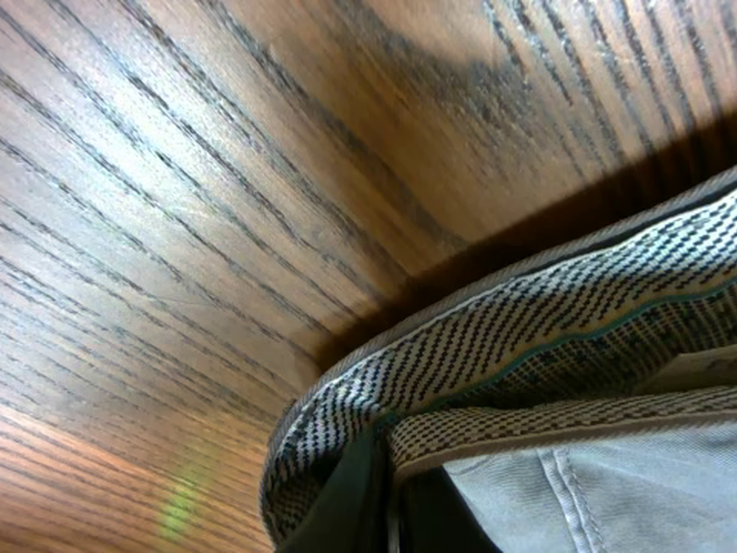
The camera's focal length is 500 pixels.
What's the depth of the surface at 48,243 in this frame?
8 cm
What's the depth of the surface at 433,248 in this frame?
8 cm
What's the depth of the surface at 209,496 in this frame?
14 cm
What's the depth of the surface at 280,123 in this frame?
7 cm
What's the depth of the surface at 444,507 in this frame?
6 cm
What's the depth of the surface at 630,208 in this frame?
8 cm
